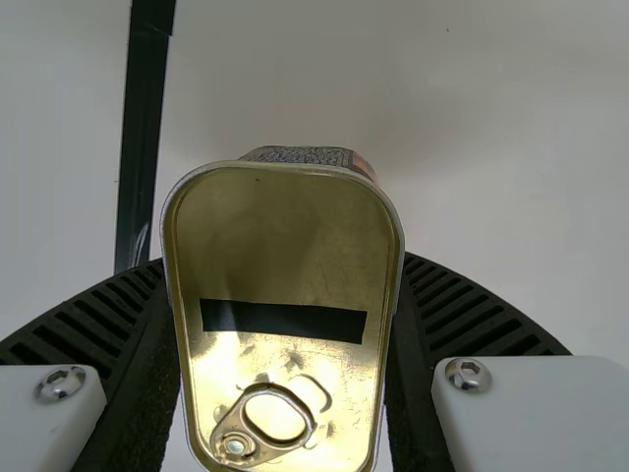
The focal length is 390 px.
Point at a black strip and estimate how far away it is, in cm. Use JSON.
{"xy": [283, 321], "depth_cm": 9.5}
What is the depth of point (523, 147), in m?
0.17
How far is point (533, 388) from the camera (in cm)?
6.0
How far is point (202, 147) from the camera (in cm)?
18.0
